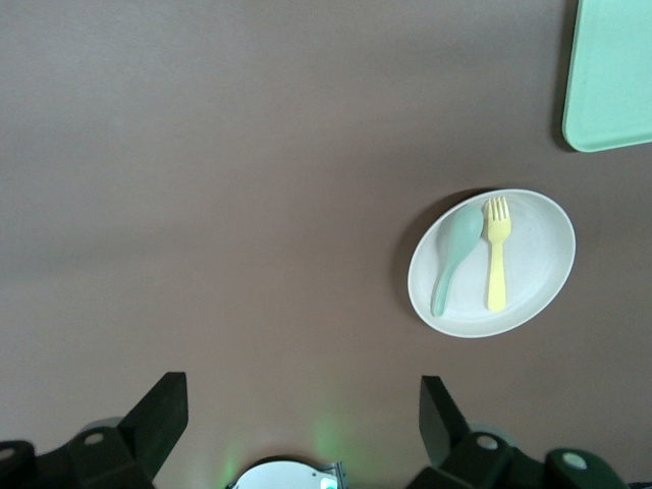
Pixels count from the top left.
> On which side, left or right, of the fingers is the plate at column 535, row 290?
Confirmed: right.
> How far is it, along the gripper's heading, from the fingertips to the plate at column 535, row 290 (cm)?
Approx. 33.3 cm.
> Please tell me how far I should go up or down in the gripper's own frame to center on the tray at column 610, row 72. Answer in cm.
It's 21.5 cm up.
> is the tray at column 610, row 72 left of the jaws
No.
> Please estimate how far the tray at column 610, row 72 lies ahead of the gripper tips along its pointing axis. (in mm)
Around 241 mm forward.
